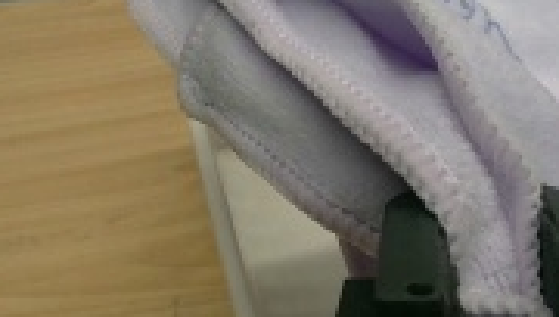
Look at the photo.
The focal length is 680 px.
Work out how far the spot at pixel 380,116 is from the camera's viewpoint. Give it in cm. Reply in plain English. Roughly 10.6 cm from the viewpoint.
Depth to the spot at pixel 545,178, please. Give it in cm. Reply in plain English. I'd estimate 10.9 cm.
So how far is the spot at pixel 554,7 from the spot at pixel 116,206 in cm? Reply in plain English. Roughly 23.0 cm.
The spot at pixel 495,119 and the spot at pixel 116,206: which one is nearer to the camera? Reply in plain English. The spot at pixel 495,119 is nearer.
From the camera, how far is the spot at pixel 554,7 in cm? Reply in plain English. Maybe 17.8 cm.
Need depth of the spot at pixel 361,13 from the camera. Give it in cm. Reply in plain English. Around 14.5 cm.
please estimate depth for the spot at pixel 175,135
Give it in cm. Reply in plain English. The depth is 37.4 cm.
